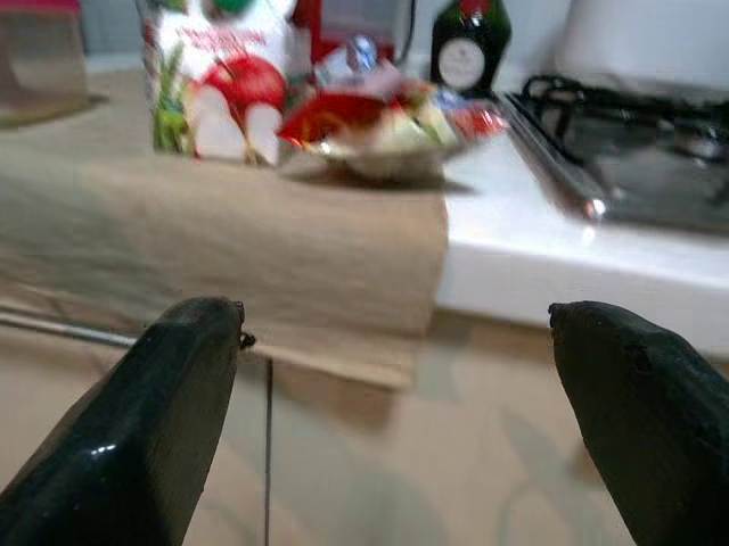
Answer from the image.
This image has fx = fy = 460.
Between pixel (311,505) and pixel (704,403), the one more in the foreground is pixel (704,403).
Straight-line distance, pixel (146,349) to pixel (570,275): 18 centimeters.
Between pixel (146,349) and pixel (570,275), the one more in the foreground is pixel (146,349).
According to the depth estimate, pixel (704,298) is 20 centimeters from the camera.
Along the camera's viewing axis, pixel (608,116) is 45 centimeters out.
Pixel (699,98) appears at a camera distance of 43 centimeters.
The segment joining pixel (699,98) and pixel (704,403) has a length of 50 centimeters.
